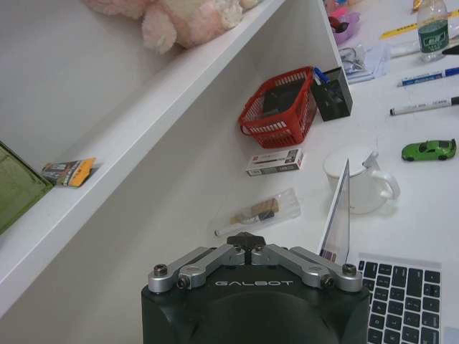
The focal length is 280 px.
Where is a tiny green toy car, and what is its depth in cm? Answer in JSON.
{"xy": [427, 149], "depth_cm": 50.2}
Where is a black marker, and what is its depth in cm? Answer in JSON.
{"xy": [423, 107], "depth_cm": 60.7}
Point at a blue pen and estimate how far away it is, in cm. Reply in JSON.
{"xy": [429, 74], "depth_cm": 67.4}
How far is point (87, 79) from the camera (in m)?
0.488
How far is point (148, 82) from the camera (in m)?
0.559
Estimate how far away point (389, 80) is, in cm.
76.7
